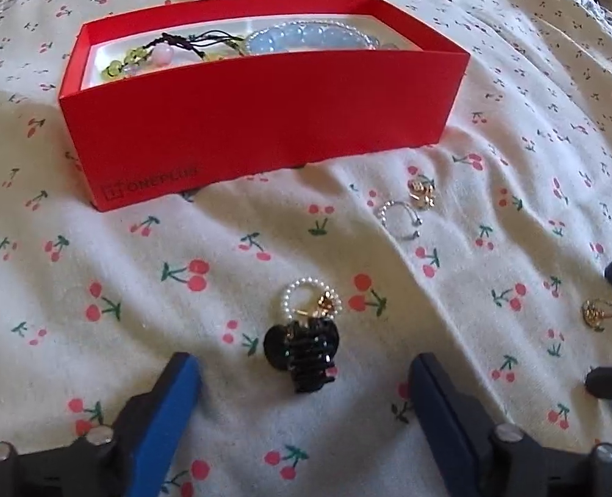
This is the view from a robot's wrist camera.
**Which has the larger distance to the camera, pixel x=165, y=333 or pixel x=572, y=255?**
pixel x=572, y=255

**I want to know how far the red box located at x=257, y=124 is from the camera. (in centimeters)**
14.3

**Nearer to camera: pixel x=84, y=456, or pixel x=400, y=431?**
pixel x=84, y=456

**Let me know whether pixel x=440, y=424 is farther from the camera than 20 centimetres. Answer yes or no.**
No.

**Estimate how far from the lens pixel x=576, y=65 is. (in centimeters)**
30.4

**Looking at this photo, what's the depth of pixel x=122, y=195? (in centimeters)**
14.1

